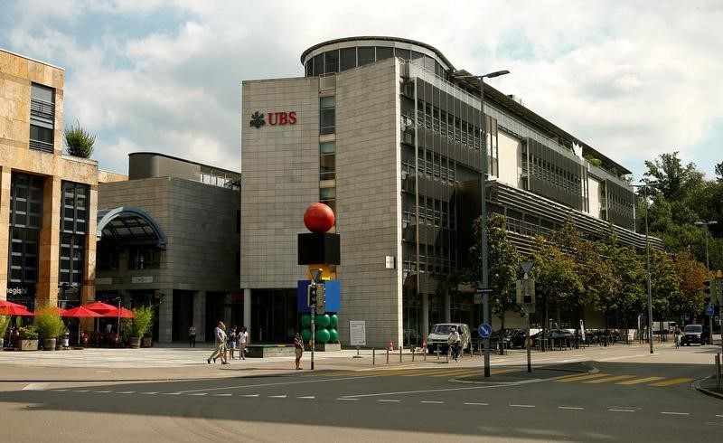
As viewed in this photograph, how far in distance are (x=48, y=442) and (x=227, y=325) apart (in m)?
57.3

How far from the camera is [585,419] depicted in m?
15.4

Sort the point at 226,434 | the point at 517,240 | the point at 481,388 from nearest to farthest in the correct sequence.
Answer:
the point at 226,434 < the point at 481,388 < the point at 517,240

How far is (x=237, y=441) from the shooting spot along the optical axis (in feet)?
39.7

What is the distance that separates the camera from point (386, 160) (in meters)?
56.1

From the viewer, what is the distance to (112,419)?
14.7 meters

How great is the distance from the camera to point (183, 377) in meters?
27.8

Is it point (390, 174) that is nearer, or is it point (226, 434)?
point (226, 434)

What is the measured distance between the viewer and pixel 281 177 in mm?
60344

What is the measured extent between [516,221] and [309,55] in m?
23.0

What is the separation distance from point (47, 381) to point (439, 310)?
129ft

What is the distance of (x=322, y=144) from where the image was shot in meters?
60.1

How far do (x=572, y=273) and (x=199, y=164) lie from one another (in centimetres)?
3808

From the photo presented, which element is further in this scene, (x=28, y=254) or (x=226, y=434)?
(x=28, y=254)

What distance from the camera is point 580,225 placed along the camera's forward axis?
79.0 meters

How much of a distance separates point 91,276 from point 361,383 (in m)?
36.9

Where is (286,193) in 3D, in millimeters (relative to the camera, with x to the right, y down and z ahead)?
(-5856, -2139, 60219)

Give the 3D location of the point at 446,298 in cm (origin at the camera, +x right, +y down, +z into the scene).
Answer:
(667, 610, 6122)

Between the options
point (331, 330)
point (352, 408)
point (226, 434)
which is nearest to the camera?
point (226, 434)

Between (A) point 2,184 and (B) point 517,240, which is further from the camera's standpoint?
(B) point 517,240

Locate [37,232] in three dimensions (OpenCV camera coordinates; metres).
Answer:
(-22.39, 0.78, 53.62)

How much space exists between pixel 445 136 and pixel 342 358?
2539 cm

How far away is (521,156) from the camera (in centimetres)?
7538
